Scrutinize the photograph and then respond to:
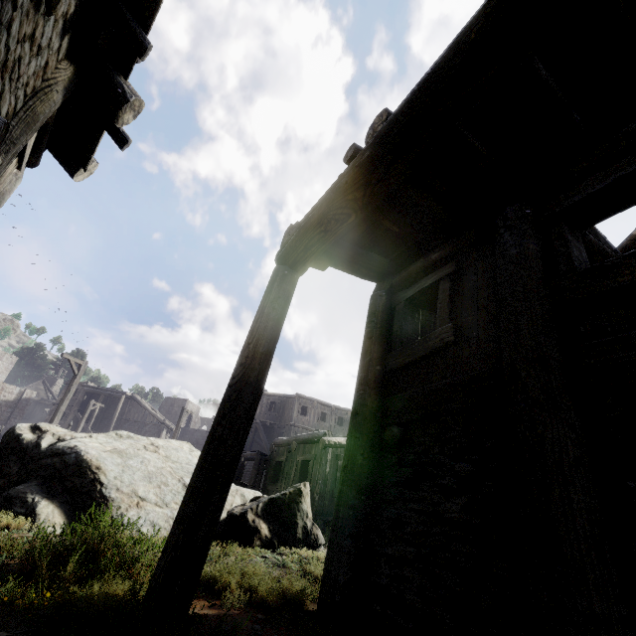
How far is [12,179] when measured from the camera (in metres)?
5.05

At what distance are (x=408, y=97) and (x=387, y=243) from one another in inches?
109

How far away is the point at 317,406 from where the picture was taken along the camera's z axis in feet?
104

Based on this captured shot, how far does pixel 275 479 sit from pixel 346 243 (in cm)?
1305

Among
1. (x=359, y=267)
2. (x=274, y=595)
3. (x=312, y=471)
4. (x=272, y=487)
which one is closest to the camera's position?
(x=274, y=595)

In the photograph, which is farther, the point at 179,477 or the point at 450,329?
the point at 179,477

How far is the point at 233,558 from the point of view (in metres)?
5.47

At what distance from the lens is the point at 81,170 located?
19.2 ft

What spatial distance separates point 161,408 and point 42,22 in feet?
195

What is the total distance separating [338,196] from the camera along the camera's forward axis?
3.77 meters

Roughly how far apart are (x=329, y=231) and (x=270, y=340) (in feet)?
5.44

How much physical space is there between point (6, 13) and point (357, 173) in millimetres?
2939

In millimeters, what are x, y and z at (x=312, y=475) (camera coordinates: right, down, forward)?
(-211, 6091, 12297)

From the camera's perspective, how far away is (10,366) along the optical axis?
56.9 m

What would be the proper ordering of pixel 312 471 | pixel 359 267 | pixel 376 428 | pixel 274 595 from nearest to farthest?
pixel 274 595 < pixel 376 428 < pixel 359 267 < pixel 312 471

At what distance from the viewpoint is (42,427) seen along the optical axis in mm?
7742

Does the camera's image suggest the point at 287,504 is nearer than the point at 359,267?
No

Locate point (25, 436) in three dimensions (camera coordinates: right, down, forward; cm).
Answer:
(-672, 272, 730)

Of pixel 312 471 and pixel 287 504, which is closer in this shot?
pixel 287 504

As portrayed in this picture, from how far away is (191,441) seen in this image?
171ft

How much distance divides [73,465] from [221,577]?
196 inches

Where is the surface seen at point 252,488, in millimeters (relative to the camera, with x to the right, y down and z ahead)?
(-3038, 7955, 14844)

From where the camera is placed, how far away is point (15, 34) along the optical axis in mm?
2498
